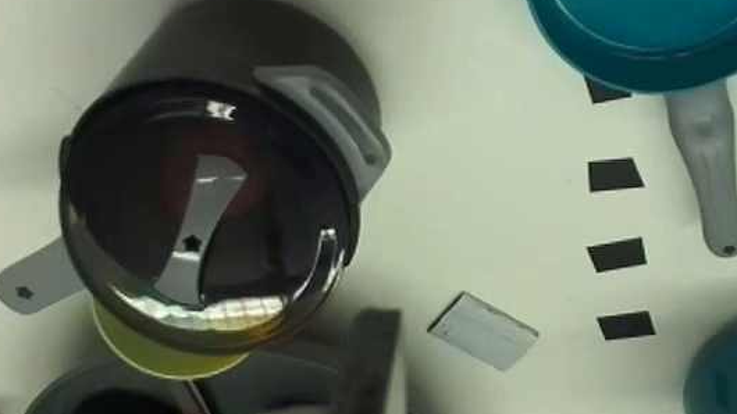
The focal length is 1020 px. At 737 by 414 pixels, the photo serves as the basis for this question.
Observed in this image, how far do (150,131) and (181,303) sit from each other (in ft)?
0.276

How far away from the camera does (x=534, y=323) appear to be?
0.549 meters

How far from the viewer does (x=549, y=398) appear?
0.585 meters

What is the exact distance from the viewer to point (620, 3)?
0.422 m

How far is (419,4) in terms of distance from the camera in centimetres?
44.0

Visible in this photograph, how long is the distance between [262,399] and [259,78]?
0.261m

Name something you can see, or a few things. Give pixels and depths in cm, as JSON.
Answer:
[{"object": "lid", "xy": [249, 246], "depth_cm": 41.5}, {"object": "black pot", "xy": [249, 39], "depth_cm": 39.8}]

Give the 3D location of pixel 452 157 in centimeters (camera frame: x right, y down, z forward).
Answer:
(4.1, -2.4, 48.7)

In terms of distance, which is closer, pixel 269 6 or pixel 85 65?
pixel 269 6

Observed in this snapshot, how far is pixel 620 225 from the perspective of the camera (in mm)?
502

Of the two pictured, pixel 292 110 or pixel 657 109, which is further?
pixel 657 109

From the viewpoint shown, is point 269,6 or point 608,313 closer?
point 269,6

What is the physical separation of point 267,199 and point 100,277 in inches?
3.45

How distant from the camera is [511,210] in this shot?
0.503m

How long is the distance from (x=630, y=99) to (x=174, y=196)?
0.206 metres

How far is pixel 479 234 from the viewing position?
515 mm

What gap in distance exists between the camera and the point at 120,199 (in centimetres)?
40.9

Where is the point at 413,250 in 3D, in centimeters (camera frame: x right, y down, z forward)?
(2.4, 2.3, 52.7)
